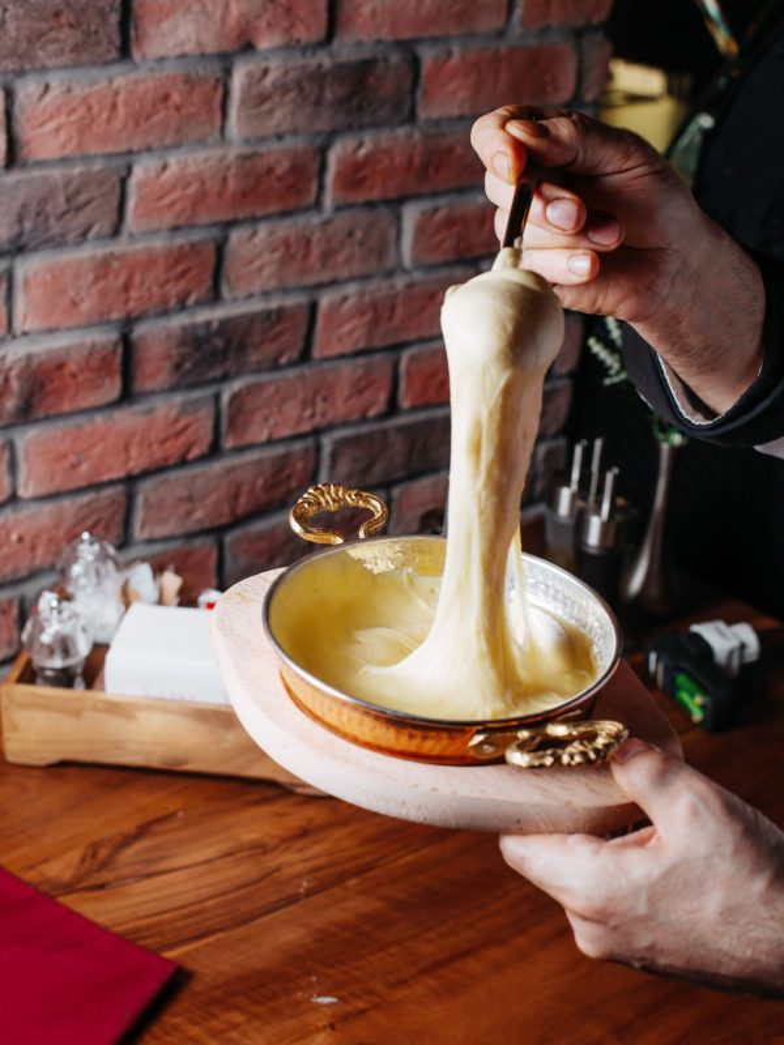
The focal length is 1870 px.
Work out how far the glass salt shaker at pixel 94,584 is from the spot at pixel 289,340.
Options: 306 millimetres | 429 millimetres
306 millimetres
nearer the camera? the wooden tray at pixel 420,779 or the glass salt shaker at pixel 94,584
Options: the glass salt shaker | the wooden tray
the wooden tray
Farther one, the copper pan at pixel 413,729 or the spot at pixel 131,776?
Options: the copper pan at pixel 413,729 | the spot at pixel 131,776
the spot at pixel 131,776
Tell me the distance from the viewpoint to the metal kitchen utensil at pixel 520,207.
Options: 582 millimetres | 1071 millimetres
1071 millimetres
